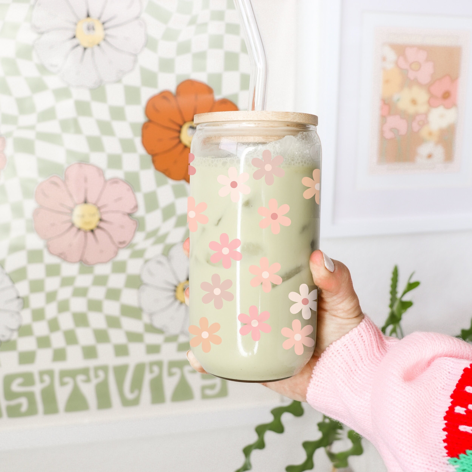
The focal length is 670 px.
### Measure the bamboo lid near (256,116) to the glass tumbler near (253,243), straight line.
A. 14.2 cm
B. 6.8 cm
B

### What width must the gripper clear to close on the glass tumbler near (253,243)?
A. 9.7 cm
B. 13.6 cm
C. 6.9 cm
C

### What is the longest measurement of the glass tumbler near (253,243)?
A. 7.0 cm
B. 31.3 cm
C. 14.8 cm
C

